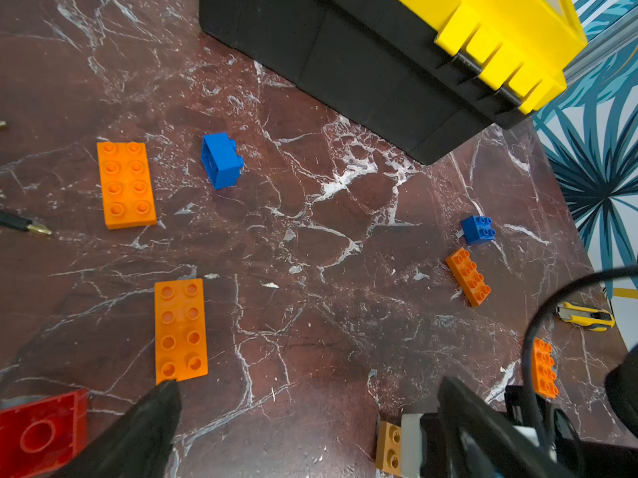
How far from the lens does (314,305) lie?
246 millimetres

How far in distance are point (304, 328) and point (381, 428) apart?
0.102m

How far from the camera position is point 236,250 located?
0.752ft

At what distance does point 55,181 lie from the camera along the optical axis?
0.603 ft

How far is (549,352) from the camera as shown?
0.369 metres

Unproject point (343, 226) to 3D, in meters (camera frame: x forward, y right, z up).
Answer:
(0.291, 0.026, 0.013)

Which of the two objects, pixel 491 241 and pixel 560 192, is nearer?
pixel 491 241

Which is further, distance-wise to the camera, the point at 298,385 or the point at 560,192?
the point at 560,192

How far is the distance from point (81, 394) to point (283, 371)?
0.423 feet

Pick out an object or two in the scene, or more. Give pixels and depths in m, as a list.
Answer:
- red brick (38,431): 0.136 m

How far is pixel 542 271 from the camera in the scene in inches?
17.64

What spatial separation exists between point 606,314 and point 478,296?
0.979ft

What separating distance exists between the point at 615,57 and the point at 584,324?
523mm

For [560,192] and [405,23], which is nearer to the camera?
[405,23]

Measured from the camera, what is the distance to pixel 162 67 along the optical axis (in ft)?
0.821

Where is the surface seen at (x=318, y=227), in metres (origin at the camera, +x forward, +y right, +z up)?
(0.276, -0.002, 0.011)

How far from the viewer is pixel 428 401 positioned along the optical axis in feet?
0.889

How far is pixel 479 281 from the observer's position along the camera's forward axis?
13.61 inches
